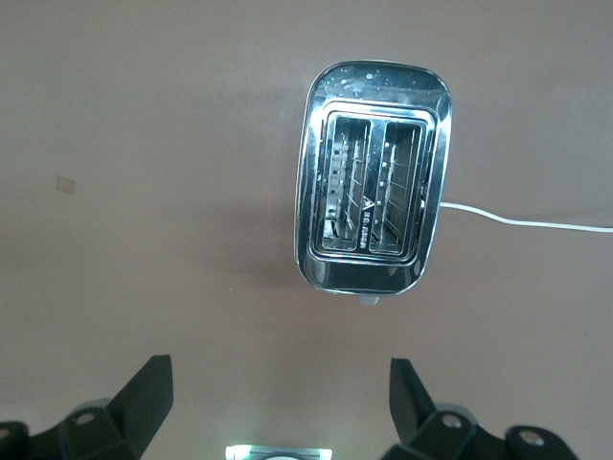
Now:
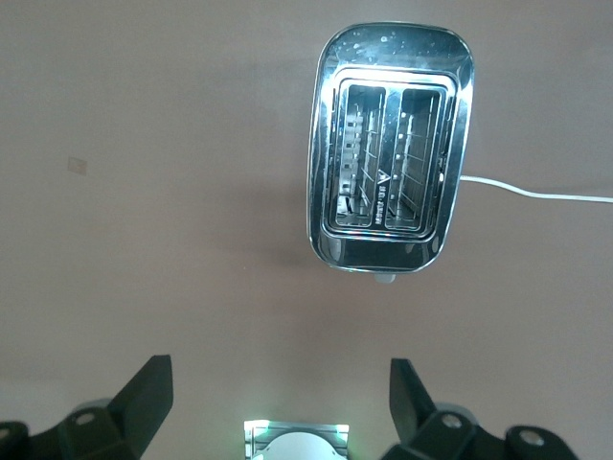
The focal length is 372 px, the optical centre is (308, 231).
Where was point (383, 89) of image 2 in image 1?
[368, 121]
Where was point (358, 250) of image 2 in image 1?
[343, 273]
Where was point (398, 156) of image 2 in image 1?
[382, 183]
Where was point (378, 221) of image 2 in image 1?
[363, 245]
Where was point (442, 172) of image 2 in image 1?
[423, 200]
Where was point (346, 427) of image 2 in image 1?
[329, 452]
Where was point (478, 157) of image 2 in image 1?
[456, 186]
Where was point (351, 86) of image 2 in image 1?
[339, 118]
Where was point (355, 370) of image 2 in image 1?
[339, 392]
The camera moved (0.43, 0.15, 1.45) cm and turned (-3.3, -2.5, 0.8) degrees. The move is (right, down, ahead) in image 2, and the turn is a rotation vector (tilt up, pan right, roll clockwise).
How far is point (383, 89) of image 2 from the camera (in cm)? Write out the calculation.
In image 1: (368, 121)
Lens distortion: small
With the camera's turn undone = (368, 121) rotated by (3.3, 2.5, -0.8) degrees = (384, 95)
Parallax in y = 95 − 89 = 6 px, too small to triangulate
Depth by eye ≈ 35.8 cm
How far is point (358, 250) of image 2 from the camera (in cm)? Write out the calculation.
In image 1: (343, 273)
Lens distortion: small
With the camera's turn undone = (343, 273) rotated by (3.3, 2.5, -0.8) degrees = (360, 251)
Parallax in x = 360 − 358 = 2 px, too small to triangulate
Depth by eye ≈ 39.9 cm
